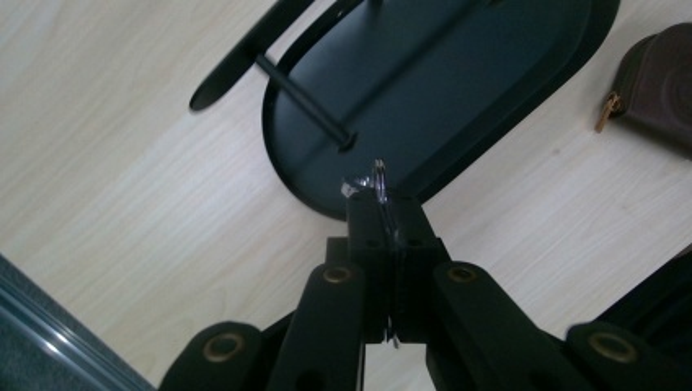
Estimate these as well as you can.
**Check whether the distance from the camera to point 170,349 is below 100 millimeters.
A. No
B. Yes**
A. No

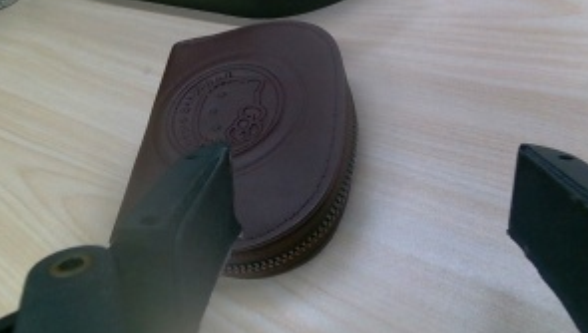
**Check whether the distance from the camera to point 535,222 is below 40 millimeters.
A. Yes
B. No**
B. No

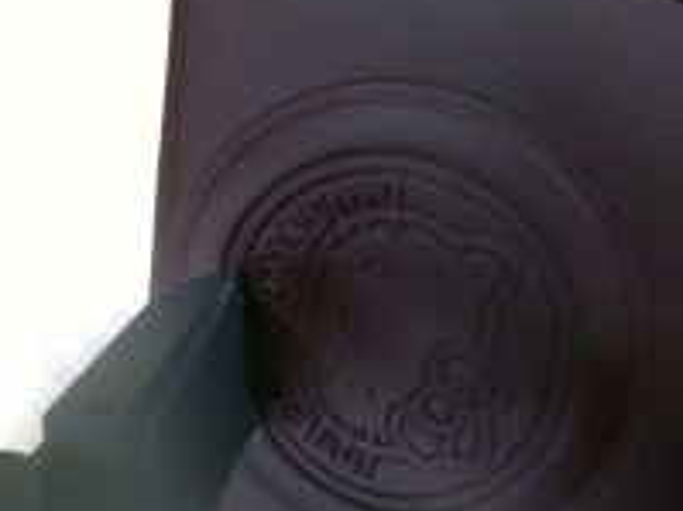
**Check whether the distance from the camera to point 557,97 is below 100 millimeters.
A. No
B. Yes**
B. Yes

